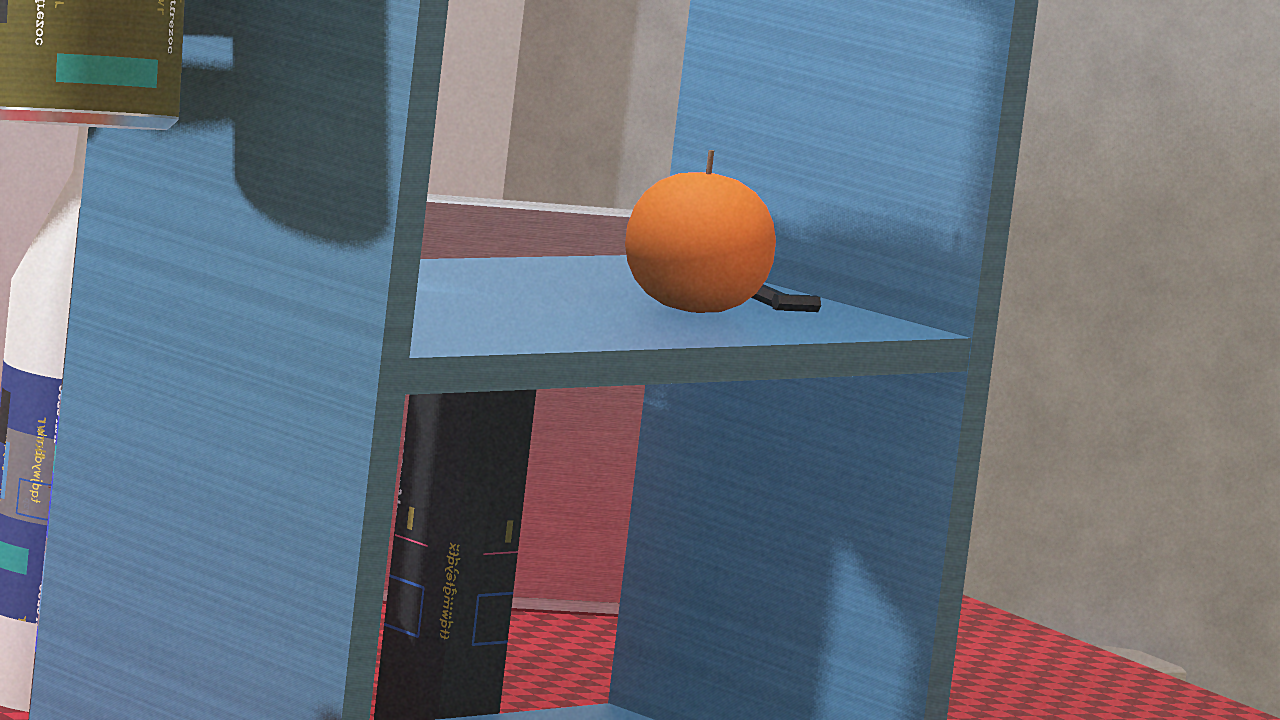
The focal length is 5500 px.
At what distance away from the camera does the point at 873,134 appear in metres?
2.379

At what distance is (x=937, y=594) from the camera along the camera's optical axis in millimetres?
2359

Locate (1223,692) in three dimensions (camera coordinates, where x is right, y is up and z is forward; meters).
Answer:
(0.531, -0.302, 5.003)

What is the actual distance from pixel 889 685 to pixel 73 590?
0.365m

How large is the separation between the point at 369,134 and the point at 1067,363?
2.909m

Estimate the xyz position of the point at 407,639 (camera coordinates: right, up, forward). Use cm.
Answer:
(-10.4, -12.5, 246.5)

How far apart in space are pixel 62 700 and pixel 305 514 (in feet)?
0.585

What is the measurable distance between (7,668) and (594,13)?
2621 millimetres

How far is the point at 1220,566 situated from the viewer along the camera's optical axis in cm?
498.7

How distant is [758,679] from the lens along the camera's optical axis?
8.007 ft

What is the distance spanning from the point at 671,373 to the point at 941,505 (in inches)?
7.31

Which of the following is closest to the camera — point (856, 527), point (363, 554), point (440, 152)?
point (363, 554)

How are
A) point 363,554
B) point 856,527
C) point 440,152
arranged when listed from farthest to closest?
point 440,152, point 856,527, point 363,554

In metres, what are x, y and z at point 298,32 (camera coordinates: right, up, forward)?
(-0.133, 0.128, 2.145)

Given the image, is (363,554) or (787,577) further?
(787,577)

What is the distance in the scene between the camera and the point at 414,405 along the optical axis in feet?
8.063

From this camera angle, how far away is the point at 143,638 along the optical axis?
2227mm

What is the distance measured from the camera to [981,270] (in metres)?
2.335

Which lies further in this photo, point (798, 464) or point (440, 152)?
point (440, 152)

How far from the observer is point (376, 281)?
83.26 inches

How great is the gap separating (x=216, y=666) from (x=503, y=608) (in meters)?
0.293

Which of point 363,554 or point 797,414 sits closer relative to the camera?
point 363,554

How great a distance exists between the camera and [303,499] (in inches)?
84.66
